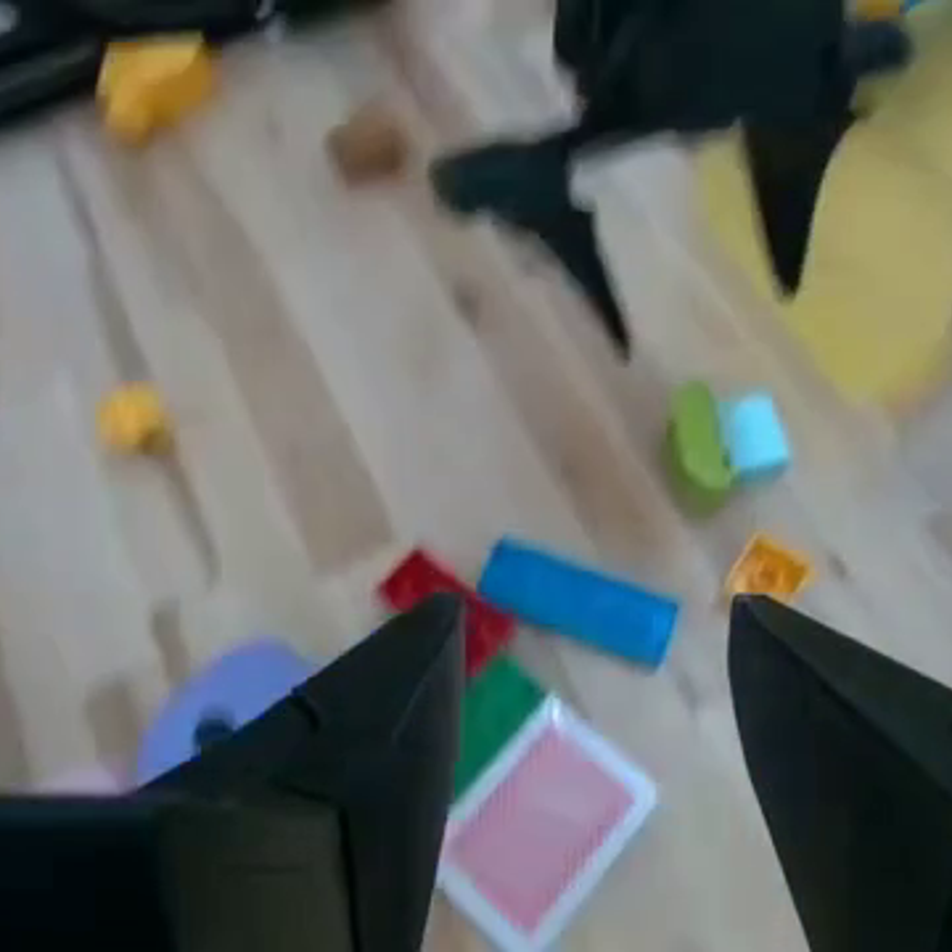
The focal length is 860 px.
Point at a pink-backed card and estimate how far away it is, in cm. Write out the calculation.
Pixel: (546, 821)
Endpoints: (476, 780), (596, 880)
Size in pixels = sqrt((596 - 476)^2 + (880 - 780)^2) = 156 px
Real size ≈ 6.6 cm
Depth = focal length * real size / size in pixels = 860 * 6.6 / 156 = 36.4 cm
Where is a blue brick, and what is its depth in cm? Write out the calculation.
Pixel: (538, 585)
Endpoints: (484, 567), (669, 638)
Size in pixels = sqrt((669 - 484)^2 + (638 - 567)^2) = 198 px
Real size ≈ 9.7 cm
Depth = focal length * real size / size in pixels = 860 * 9.7 / 198 = 42.1 cm
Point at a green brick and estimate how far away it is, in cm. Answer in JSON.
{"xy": [503, 696], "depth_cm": 39.8}
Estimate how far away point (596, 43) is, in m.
0.29
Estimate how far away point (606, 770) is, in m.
0.38
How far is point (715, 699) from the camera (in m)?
0.41
